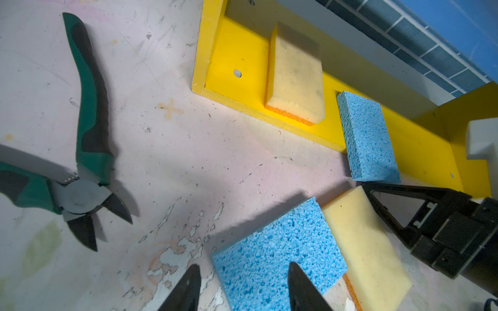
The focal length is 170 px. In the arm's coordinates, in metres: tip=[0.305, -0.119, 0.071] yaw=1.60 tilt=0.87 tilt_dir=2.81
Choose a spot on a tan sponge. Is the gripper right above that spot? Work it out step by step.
Tan sponge: pixel (296, 78)
Going straight down, the gripper lands at: (216, 259)
Error right in the image: about 0.081 m
Error up in the image: about 0.176 m
Image right, in the arm's axes = (cos(yaw), sin(yaw)) = (cos(1.60), sin(1.60)) = (-0.029, 1.000)
Image up, in the arm's axes = (-sin(yaw), cos(yaw)) = (-1.000, -0.029)
Move = error right * image right + error up * image up = 0.081 * (-0.029, 1.000) + 0.176 * (-1.000, -0.029) = (-0.178, 0.076) m
Goal = tip + move = (0.305, -0.119) + (-0.178, 0.076) = (0.127, -0.043) m
Length of the move = sqrt((-0.178)^2 + 0.076^2) = 0.194 m
Lined up (within 0.02 m)? 0.194 >= 0.02, so no
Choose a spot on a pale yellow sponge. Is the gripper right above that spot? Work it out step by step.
Pale yellow sponge: pixel (369, 242)
Going straight down, the gripper lands at: (216, 259)
Error right in the image: about 0.171 m
Error up in the image: about 0.007 m
Image right, in the arm's axes = (cos(yaw), sin(yaw)) = (cos(1.60), sin(1.60)) = (-0.029, 1.000)
Image up, in the arm's axes = (-sin(yaw), cos(yaw)) = (-1.000, -0.029)
Move = error right * image right + error up * image up = 0.171 * (-0.029, 1.000) + 0.007 * (-1.000, -0.029) = (-0.012, 0.171) m
Goal = tip + move = (0.305, -0.119) + (-0.012, 0.171) = (0.293, 0.052) m
Length of the move = sqrt((-0.012)^2 + 0.171^2) = 0.171 m
Lined up (within 0.02 m)? 0.171 >= 0.02, so no
